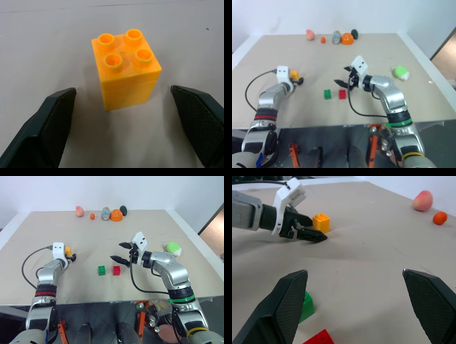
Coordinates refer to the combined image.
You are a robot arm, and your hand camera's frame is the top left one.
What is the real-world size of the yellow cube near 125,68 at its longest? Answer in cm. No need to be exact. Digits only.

5

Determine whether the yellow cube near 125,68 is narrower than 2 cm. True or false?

false

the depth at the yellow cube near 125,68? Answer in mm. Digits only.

74

